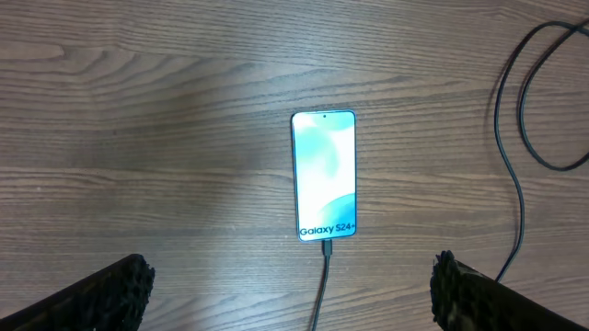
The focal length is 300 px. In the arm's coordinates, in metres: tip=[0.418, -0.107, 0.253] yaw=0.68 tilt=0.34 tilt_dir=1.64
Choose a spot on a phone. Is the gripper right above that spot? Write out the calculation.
Phone: at (324, 129)
Spot straight below the gripper: (250, 154)
Error right in the image ≈ 0.084 m
Error up in the image ≈ 0.031 m
Image right, in the arm's axes = (cos(yaw), sin(yaw)) = (cos(0.68), sin(0.68)) = (0.778, 0.629)
Image up, in the arm's axes = (-sin(yaw), cos(yaw)) = (-0.629, 0.778)
Move = error right · image right + error up · image up = 0.084 · (0.778, 0.629) + 0.031 · (-0.629, 0.778) = (0.046, 0.077) m
Goal = tip + move = (0.418, -0.107) + (0.046, 0.077) = (0.464, -0.030) m
Distance to move = √(0.046² + 0.077²) = 0.090 m
Lined up (within 0.02 m)? 0.090 ≥ 0.02, so no
